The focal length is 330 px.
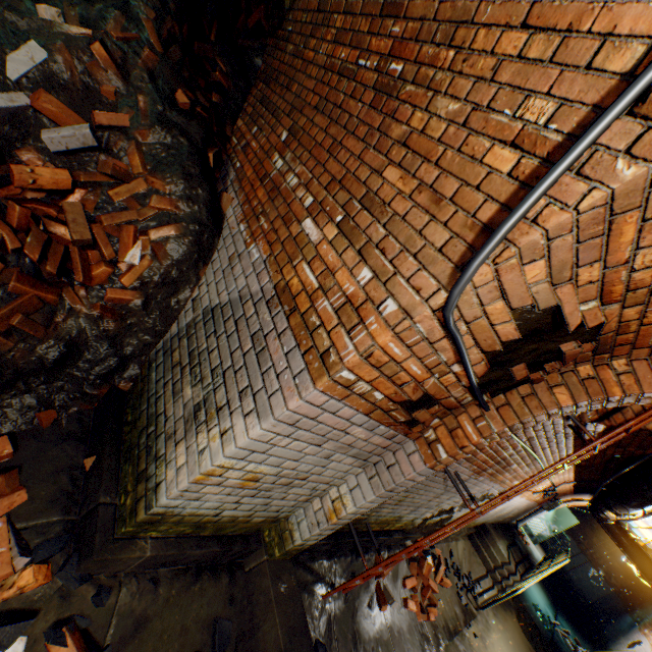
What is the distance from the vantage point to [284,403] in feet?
5.40

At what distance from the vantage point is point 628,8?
1009 mm

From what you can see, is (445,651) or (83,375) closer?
(83,375)

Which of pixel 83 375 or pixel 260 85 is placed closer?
pixel 83 375

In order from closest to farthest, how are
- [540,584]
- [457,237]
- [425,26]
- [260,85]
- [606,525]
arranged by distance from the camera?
1. [457,237]
2. [425,26]
3. [260,85]
4. [606,525]
5. [540,584]

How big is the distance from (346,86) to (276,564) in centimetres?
383

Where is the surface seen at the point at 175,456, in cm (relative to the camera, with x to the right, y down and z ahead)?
(-90, 78, 195)

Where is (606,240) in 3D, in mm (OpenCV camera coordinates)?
(1022, -310, 1188)

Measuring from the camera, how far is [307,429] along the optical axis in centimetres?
183

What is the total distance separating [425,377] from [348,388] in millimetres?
475

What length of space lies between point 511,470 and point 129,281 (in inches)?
215

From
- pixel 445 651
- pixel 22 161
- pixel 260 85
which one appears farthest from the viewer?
pixel 445 651

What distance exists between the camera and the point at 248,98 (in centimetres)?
413

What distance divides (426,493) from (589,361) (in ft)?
9.02

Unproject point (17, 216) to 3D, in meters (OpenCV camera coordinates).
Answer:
(-1.93, -0.69, 2.04)

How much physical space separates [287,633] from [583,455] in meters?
3.05

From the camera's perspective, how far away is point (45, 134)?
2.32 m

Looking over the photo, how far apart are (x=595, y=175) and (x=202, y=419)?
6.99ft

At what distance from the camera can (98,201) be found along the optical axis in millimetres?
2580

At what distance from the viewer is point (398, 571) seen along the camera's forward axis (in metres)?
5.04

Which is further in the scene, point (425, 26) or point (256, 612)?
point (256, 612)

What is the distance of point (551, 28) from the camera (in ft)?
3.95

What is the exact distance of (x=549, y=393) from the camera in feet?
7.09
